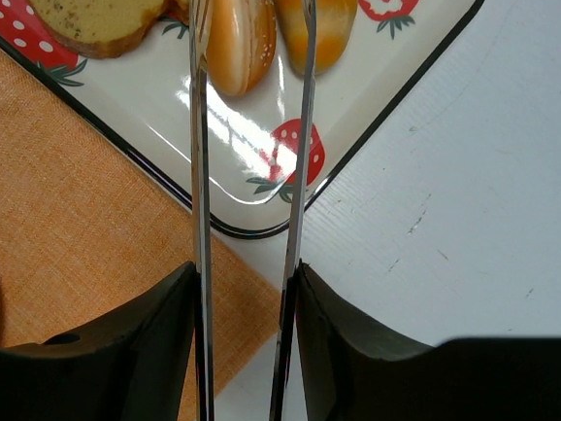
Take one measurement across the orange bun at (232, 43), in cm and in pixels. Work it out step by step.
Actual size ≈ 4.2 cm
Edges: (208, 43), (276, 43)
Size in pixels = 276 - 208 = 68 px
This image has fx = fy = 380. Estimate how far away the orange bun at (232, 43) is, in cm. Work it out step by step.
Distance = focal length * actual size / size in pixels = 380 * 4.2 / 68 = 23.5 cm
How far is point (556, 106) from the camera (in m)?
0.278
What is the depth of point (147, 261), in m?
0.267
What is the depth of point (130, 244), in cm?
26.6
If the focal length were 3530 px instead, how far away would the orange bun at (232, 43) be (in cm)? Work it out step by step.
Distance = focal length * actual size / size in pixels = 3530 * 4.2 / 68 = 218.0 cm
